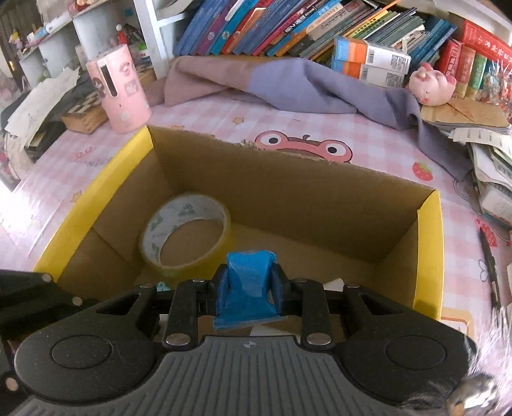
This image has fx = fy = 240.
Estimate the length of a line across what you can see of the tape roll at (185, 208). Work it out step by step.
True size ≈ 8.7 cm
Edge pixels: (158, 271), (222, 204)
Size in the image = √((222 − 158)² + (271 − 204)²) = 93 px
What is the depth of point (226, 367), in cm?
4.6
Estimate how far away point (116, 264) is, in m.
0.20
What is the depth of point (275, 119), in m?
0.38
